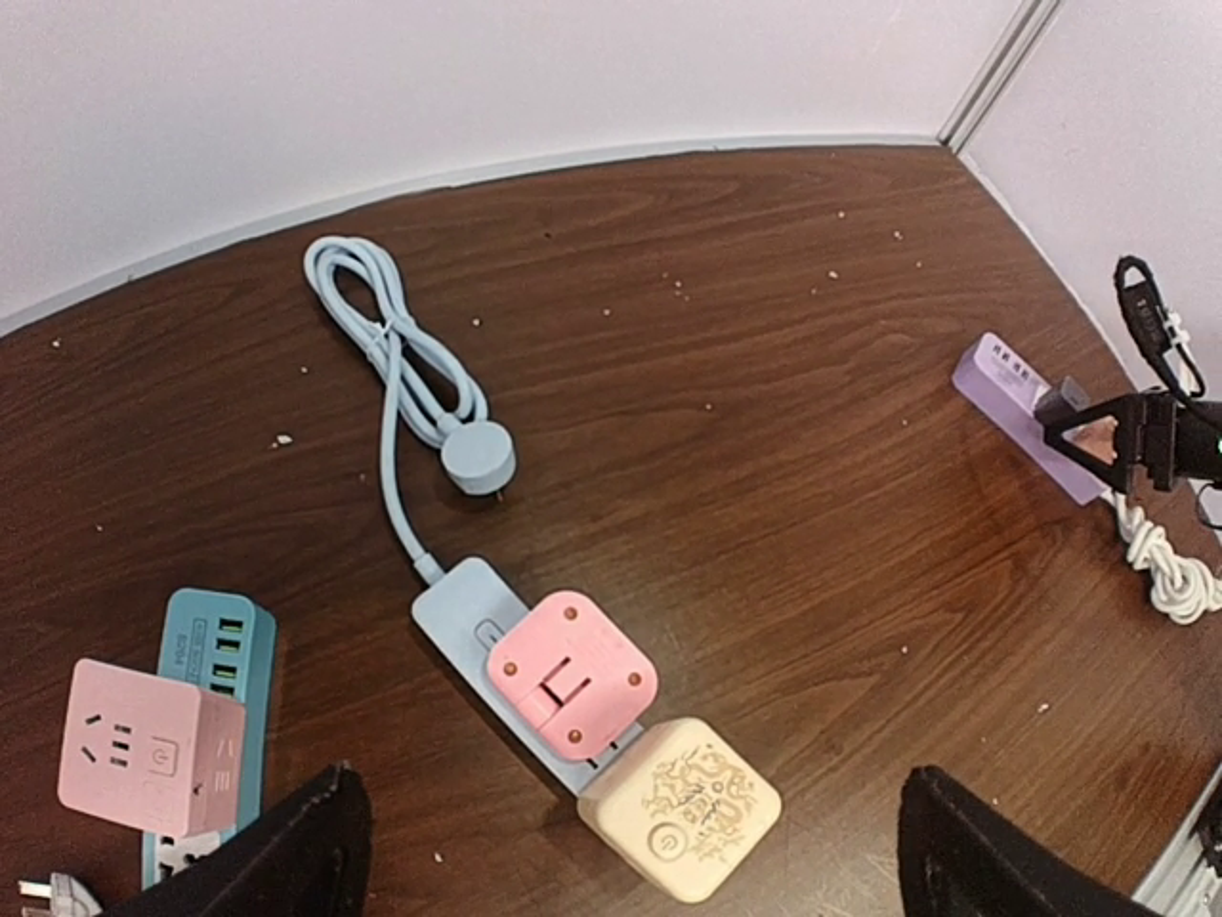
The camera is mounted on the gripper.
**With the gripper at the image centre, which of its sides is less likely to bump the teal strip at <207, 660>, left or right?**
Right.

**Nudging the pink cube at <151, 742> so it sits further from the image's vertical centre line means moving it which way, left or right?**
Left.

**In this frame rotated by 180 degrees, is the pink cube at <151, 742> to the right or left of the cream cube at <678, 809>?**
Right.

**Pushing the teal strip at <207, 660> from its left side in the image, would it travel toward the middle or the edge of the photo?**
The middle.

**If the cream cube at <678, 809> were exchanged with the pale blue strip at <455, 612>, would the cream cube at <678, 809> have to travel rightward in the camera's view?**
No.

